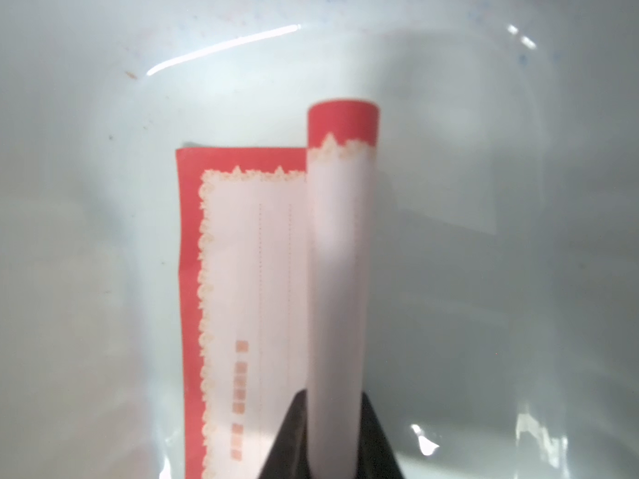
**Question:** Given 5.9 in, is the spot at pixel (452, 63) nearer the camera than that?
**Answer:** Yep

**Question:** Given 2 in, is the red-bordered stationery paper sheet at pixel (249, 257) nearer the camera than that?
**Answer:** Nope

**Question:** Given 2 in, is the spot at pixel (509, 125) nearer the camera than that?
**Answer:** Nope

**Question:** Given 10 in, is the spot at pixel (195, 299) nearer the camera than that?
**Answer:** Yep

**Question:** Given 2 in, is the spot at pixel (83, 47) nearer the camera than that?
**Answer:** Nope

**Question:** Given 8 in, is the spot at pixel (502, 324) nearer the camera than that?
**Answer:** Yep

